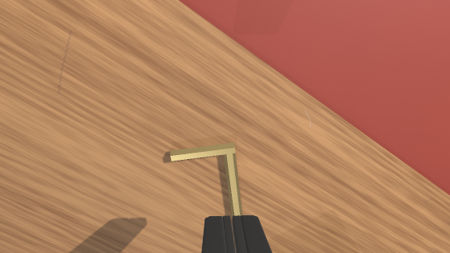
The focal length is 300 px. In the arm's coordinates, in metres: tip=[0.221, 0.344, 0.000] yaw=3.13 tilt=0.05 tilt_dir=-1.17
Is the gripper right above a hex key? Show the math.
Hex key: pixel (229, 165)
Spot straight below the gripper: (222, 149)
Offset right in the image ≈ 0.003 m
Offset up in the image ≈ -0.008 m
Image right, in the arm's axes = (cos(yaw), sin(yaw)) = (cos(3.13), sin(3.13)) = (-1.000, 0.012)
Image up, in the arm's axes = (-sin(yaw), cos(yaw)) = (-0.012, -1.000)
Move = offset right × image right + offset up × image up = 0.003 × (-1.000, 0.012) + (-0.008) × (-0.012, -1.000) = (-0.003, 0.008) m
Goal = tip + move = (0.221, 0.344) + (-0.003, 0.008) = (0.218, 0.352) m
Length of the move = √((-0.003)² + 0.008²) = 0.009 m
Lined up (within 0.02 m)? 0.009 < 0.02, so yes
